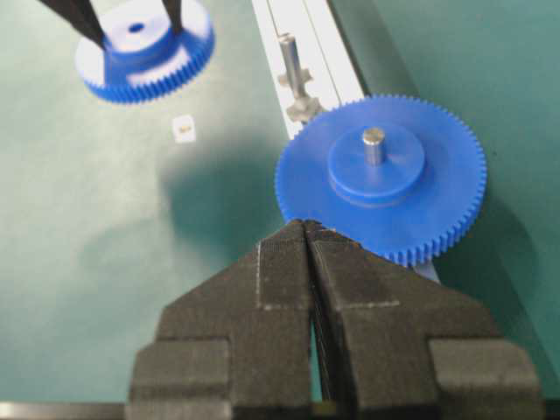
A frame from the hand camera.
Quick one: the large gear at x=382, y=178 or the spot at pixel x=556, y=167, which is farther out from the camera?
=> The spot at pixel x=556, y=167
Tell me how far into the scene the bare shaft at x=293, y=66 sits, measured from the camera. Answer in mm.
=> Around 411 millimetres
Straight-line distance, the rail at x=325, y=39 to the large gear at x=382, y=178? Answer in mm.
=> Around 204 millimetres
Can you tell how far the rail at x=325, y=39 is from the camera? Answer in mm.
=> Around 490 millimetres
Report the point-to-point distance between the spot at pixel x=439, y=168 and the bare shaft at x=293, y=66. Answer in mm.
=> Around 136 millimetres
From the spot at pixel x=72, y=251, how far is the spot at pixel x=346, y=205? Answer in mm.
=> Around 226 millimetres
The spot at pixel x=475, y=184 is less than 600 millimetres from camera, true?
=> Yes
